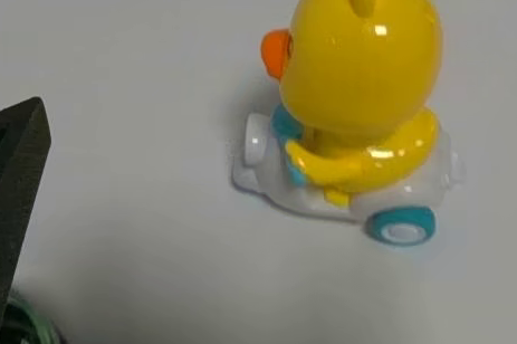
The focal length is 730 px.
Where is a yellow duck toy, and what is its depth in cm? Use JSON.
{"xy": [354, 59], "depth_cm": 21.5}
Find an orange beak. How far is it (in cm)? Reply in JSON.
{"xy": [279, 39], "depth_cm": 24.6}
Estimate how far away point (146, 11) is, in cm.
38.7
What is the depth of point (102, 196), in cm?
32.8
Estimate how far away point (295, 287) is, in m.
0.30
